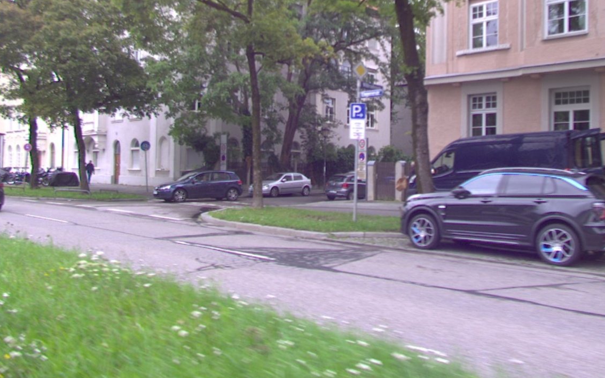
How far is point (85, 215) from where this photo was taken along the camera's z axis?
1953cm

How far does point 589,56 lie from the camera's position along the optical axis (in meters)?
16.6

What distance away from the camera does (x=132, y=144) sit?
135ft

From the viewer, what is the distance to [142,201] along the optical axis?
27925 mm

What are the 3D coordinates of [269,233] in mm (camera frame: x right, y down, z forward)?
(-832, 1095, 13928)

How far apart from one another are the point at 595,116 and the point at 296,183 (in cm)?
1863

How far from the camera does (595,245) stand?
832 centimetres

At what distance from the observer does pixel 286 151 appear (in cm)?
3779

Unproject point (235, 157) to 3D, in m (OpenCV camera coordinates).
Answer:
(-4.21, -1.95, 34.60)

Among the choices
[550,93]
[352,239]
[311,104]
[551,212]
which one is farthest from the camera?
[311,104]

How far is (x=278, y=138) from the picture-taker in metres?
34.9

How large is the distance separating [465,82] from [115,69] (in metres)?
16.2

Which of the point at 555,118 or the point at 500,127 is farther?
the point at 500,127

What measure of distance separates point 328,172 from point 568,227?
3119 cm

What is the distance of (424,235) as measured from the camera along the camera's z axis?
422 inches

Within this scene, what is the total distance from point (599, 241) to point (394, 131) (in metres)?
53.1

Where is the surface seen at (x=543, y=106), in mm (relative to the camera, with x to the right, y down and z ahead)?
(8665, -2869, 18291)

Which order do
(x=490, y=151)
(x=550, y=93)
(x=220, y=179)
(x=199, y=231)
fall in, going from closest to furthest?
1. (x=199, y=231)
2. (x=490, y=151)
3. (x=550, y=93)
4. (x=220, y=179)

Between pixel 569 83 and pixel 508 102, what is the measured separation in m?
2.30

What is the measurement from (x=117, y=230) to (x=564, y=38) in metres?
15.3

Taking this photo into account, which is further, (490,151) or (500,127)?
(500,127)

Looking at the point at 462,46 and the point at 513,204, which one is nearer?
the point at 513,204

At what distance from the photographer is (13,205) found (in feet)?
58.5
